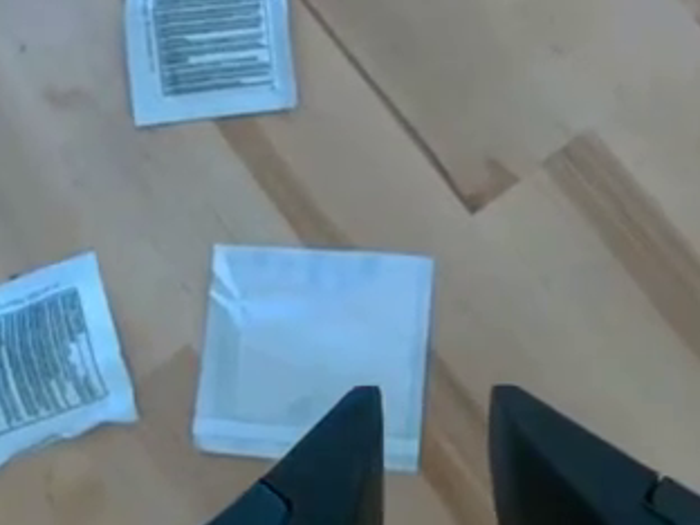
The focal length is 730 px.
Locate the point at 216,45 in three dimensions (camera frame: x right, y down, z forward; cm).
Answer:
(-4.0, -6.4, 22.4)

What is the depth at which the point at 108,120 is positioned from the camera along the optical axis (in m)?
0.228

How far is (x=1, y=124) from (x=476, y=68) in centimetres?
14.6

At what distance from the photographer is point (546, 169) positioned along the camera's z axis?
0.689 ft

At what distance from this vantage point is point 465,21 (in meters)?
0.221

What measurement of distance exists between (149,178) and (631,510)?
186 mm

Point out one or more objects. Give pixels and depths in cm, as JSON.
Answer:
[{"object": "plain white packet", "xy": [308, 342], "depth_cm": 20.8}]

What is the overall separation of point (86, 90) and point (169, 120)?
2.9cm

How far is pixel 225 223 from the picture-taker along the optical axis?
0.716 feet

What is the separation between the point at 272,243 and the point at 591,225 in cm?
9.2

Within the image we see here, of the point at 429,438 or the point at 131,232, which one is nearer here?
the point at 429,438

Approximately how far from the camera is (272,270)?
0.213 meters

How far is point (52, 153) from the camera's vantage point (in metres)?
0.228

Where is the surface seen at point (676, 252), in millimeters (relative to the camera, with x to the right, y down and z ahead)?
(92, -3, 202)

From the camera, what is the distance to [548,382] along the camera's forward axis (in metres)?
0.199

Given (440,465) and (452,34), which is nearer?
(440,465)

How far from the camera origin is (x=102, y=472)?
0.209 meters
